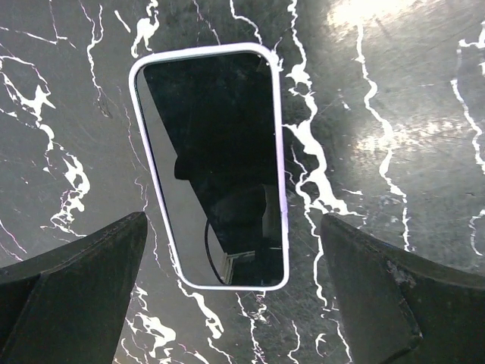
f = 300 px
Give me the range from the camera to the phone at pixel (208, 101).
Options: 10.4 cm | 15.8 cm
15.8 cm
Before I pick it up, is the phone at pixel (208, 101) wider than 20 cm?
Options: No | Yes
No
